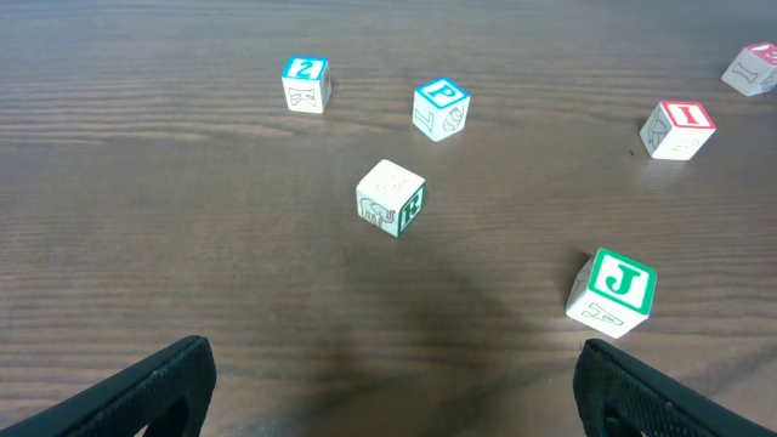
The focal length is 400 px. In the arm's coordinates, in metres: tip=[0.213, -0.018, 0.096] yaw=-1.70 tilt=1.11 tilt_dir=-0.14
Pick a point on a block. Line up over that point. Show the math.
Block: pixel (392, 188)
Going straight down, the gripper lands at: (382, 434)
Offset right in the image: about 0.003 m
Offset up in the image: about 0.121 m
Image right, in the arm's axes = (cos(yaw), sin(yaw)) = (cos(-1.70), sin(-1.70)) = (-0.129, -0.992)
Image up, in the arm's axes = (-sin(yaw), cos(yaw)) = (0.992, -0.129)
Move = offset right * image right + offset up * image up = 0.003 * (-0.129, -0.992) + 0.121 * (0.992, -0.129) = (0.120, -0.019) m
Goal = tip + move = (0.213, -0.018) + (0.120, -0.019) = (0.333, -0.037) m
Length of the move = sqrt(0.120^2 + (-0.019)^2) = 0.121 m
Lined up to begin with (within 0.02 m)? 0.121 >= 0.02, so no
